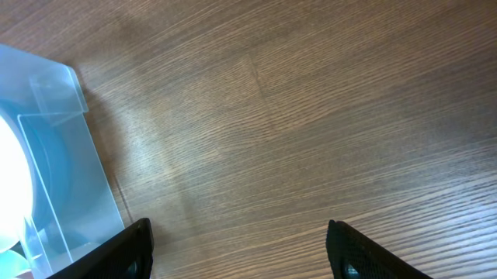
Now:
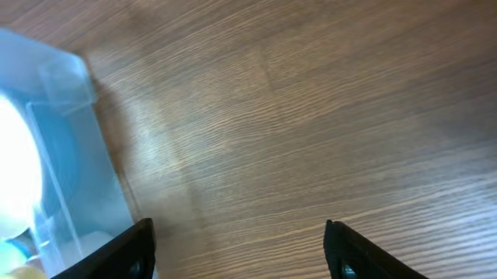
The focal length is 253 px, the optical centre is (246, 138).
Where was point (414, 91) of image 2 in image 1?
[401, 96]
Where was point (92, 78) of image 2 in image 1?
[84, 88]
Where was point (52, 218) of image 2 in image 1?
[43, 230]
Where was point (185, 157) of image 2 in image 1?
[179, 165]
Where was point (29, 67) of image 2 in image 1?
[19, 78]
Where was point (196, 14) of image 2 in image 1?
[186, 24]
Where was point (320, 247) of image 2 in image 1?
[312, 252]
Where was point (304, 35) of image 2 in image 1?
[292, 43]
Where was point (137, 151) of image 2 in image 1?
[130, 160]
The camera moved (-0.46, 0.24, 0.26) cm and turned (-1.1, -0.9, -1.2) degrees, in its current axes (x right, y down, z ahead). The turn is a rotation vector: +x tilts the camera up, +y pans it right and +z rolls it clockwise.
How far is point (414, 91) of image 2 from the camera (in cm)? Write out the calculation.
In image 1: (401, 96)
Lens distortion: small
With the camera's turn undone = (401, 96) rotated by (1.1, 0.9, 1.2) degrees = (408, 94)
Disparity in x = 408 − 414 = -6 px, too small to triangulate
Estimated depth ≈ 25.8 cm
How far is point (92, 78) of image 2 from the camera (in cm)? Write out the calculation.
In image 1: (84, 88)
Lens distortion: small
With the camera's turn undone = (84, 88) rotated by (1.1, 0.9, 1.2) degrees = (90, 80)
Disparity in x = 90 − 92 = -2 px, too small to triangulate
Estimated depth ≈ 34.3 cm
